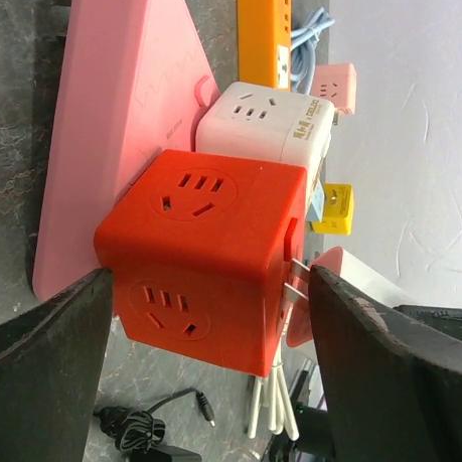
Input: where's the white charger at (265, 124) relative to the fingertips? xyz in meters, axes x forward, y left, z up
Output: [0.047, -0.025, 0.062]
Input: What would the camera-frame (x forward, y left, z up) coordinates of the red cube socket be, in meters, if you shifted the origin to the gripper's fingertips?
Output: [-0.017, 0.002, 0.014]
